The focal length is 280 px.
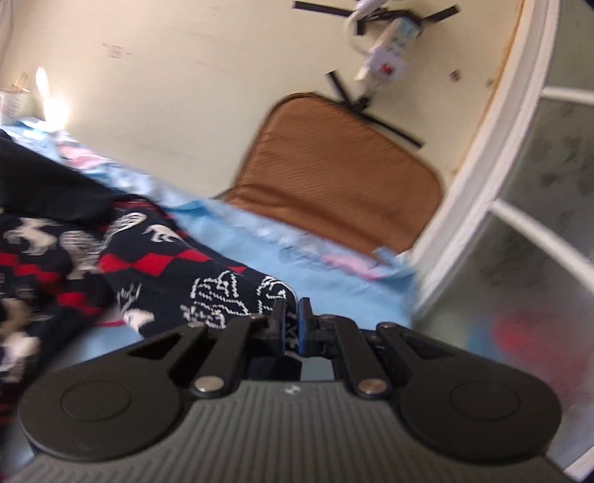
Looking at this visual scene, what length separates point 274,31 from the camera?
331 mm

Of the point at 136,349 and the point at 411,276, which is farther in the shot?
the point at 411,276

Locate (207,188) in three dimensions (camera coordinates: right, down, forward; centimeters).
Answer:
(-14.5, -9.0, 42.3)

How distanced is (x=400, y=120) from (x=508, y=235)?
26.0 cm

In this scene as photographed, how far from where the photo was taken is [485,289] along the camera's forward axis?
0.371 m

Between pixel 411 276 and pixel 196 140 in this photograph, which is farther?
pixel 411 276

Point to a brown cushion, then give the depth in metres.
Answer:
[334,175], 0.401 metres

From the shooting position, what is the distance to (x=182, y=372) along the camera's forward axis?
6.3cm

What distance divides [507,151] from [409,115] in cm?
19.3

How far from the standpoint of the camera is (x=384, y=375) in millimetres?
59

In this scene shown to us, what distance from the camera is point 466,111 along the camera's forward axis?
0.378 meters

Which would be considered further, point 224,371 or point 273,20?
point 273,20

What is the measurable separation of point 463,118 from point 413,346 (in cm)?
47.4

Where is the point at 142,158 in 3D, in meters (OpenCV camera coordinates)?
(-0.263, -0.146, 0.400)

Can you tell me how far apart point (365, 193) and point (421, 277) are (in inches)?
7.68

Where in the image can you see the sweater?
(156, 268)

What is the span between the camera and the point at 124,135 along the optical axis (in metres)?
0.382

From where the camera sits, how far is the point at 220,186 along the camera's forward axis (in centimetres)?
42.2

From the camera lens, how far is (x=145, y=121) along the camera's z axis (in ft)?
1.235
